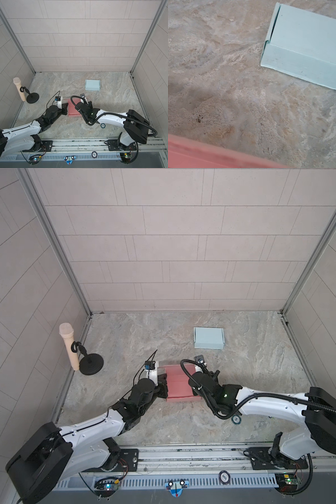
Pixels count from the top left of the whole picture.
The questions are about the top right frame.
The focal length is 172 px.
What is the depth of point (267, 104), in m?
0.26
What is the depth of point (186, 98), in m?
0.26
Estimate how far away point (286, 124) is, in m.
0.25
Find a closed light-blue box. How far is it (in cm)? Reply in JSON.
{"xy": [316, 48], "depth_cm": 26.4}
